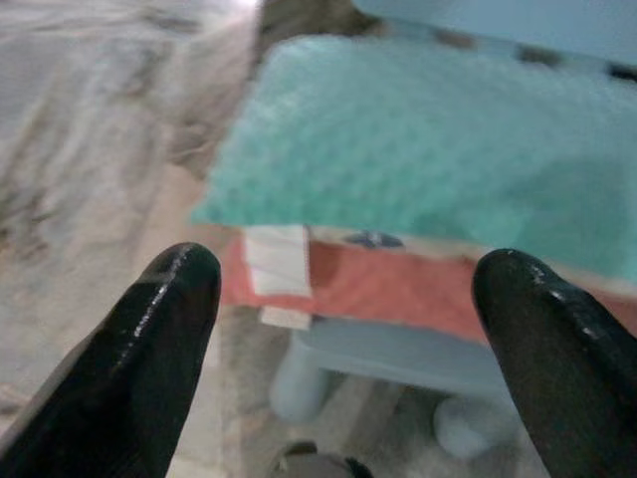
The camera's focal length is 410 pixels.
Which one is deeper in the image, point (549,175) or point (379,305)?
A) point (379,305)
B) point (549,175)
A
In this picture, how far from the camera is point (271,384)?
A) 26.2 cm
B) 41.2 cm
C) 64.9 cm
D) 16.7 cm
C
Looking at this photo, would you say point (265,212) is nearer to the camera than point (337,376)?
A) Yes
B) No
A
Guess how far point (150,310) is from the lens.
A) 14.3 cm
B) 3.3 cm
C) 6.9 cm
C
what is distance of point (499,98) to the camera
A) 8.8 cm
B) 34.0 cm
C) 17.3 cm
B
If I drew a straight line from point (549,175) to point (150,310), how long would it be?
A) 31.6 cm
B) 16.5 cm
A
